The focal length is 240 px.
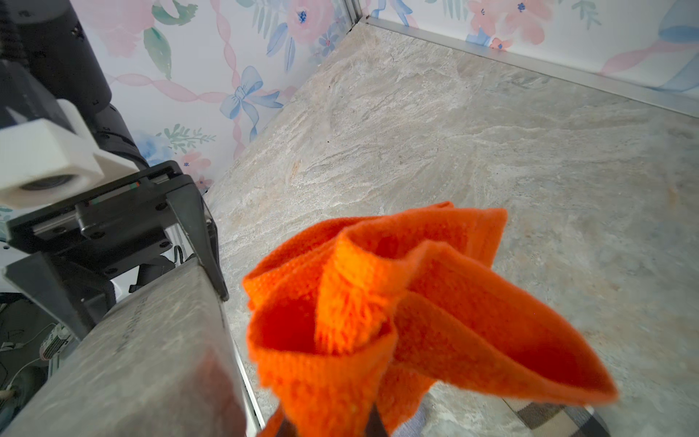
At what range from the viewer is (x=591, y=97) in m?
0.36

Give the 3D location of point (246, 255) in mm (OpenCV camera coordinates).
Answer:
(-196, 76, 545)

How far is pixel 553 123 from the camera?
372 mm

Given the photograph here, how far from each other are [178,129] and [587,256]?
0.81 meters

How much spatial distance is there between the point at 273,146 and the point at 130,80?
0.31 meters

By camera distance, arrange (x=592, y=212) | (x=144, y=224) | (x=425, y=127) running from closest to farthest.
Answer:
1. (x=144, y=224)
2. (x=592, y=212)
3. (x=425, y=127)

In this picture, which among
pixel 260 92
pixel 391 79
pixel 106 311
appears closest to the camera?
pixel 106 311

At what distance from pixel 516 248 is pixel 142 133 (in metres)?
0.78

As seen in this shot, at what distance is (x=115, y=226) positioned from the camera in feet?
0.53

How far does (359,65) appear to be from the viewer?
60.8cm

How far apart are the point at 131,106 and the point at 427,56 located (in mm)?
655

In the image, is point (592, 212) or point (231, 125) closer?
point (592, 212)

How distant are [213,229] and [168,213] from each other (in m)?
0.03

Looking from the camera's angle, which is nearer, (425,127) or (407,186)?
(407,186)

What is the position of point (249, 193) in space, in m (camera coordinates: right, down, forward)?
(-0.213, -0.058, 0.613)

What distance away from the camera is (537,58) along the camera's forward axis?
16.81 inches

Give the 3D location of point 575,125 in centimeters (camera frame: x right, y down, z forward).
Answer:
(35.5, -12.7, 35.8)

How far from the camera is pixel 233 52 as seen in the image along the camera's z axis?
59.8 centimetres

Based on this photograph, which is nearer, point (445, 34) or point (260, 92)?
point (445, 34)

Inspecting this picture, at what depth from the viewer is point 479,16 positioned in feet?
1.51

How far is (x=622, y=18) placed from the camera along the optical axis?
1.072 feet

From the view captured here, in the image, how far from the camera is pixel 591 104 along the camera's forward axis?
0.36m

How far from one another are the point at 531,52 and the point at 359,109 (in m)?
0.32
